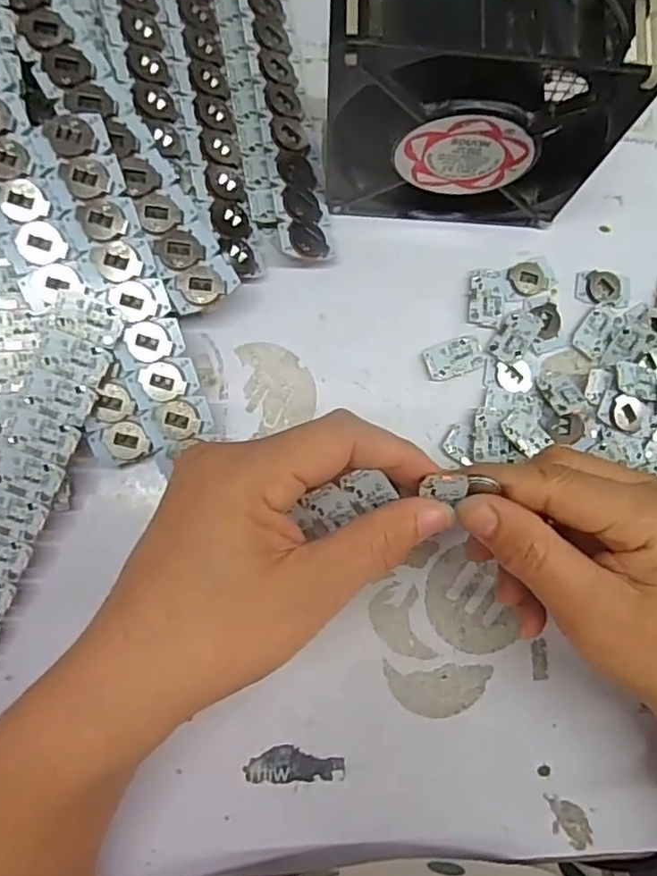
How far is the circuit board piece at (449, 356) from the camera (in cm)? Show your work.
Edge pixels: (424, 368), (483, 349)
Real size ≈ 3.1 cm
Size in pixels = √((483 − 424)² + (368 − 349)²) = 62 px
Focal length ≈ 600 px
Distance from the camera = focal length × real size / size in pixels = 600 × 3.1 / 62 = 30.0 cm
